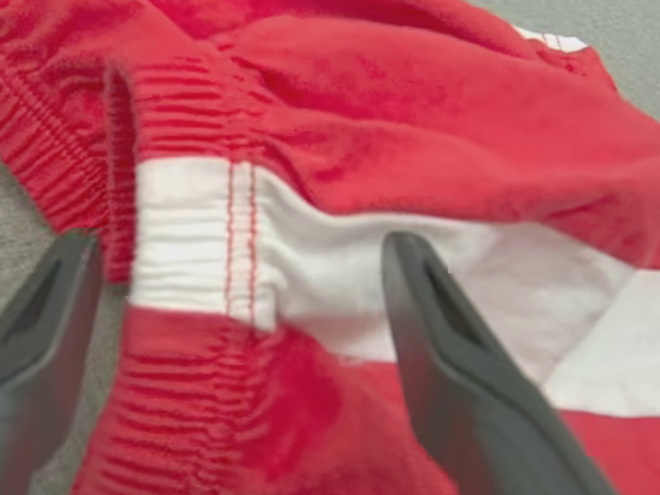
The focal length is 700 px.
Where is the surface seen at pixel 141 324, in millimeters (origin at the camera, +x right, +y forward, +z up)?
(-27, 99, -11)

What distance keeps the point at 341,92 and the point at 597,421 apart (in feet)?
0.33

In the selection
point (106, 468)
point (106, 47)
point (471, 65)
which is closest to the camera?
point (106, 468)

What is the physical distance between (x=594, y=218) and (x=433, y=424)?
84 mm

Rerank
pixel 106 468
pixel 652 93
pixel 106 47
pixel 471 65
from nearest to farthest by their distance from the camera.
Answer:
pixel 106 468
pixel 106 47
pixel 471 65
pixel 652 93

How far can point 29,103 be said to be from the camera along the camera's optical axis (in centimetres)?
14.1

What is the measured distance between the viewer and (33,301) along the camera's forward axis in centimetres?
8.8

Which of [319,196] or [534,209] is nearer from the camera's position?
[319,196]

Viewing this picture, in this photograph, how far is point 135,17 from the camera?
0.14 metres

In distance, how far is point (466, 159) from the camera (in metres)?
0.13

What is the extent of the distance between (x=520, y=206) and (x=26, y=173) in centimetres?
10.1

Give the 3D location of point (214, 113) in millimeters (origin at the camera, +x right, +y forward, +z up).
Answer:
(-18, 109, 21)

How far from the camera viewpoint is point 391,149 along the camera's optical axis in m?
0.12

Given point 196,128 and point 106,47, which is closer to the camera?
point 196,128

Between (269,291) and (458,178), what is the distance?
0.141 feet

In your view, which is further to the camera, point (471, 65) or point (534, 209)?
point (471, 65)

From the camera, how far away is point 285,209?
108 mm

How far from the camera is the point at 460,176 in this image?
0.13m

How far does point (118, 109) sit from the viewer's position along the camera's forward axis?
0.12 metres

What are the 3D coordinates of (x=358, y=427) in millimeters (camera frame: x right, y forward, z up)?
(4, 115, -29)

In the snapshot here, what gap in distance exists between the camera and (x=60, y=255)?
0.310 feet

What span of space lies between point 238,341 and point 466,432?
1.40 inches

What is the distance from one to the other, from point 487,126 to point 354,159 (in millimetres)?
56
